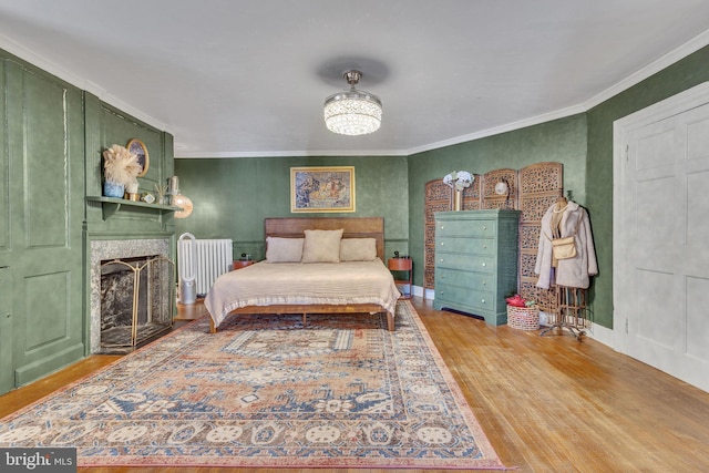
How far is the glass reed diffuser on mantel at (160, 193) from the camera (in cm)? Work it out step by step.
Edges: (159, 182), (163, 204)
True size ≈ 28.9 cm
Size in pixels = √((163 - 159)² + (204 - 182)²) = 22 px
Focal length ≈ 330 px
Distance = focal length × true size / size in pixels = 330 × 28.9 / 22 = 433.5 cm
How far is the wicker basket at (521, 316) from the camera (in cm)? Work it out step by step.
Edges: (506, 318), (539, 318)
True size ≈ 38.0 cm
Size in pixels = 539 - 506 = 33 px
Distance = focal length × true size / size in pixels = 330 × 38.0 / 33 = 380.0 cm
